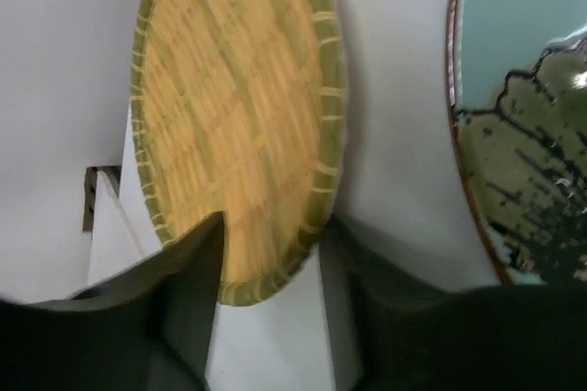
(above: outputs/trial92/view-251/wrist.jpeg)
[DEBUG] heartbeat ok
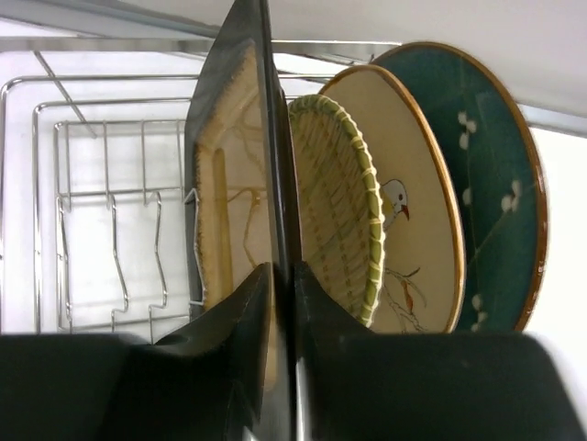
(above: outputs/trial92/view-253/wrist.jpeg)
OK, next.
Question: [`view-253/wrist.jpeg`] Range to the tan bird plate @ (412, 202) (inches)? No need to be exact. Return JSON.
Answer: {"result_in": 7}

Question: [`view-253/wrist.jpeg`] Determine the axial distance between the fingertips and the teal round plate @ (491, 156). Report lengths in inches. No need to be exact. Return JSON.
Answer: {"result_in": 2}

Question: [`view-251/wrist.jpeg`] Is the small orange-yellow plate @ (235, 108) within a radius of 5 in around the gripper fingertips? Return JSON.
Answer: {"result": true}

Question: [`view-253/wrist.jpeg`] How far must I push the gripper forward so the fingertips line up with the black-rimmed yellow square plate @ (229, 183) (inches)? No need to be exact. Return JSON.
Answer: {"result_in": 3}

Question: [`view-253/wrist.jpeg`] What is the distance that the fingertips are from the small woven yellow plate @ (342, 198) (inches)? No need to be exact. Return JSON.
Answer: {"result_in": 3}

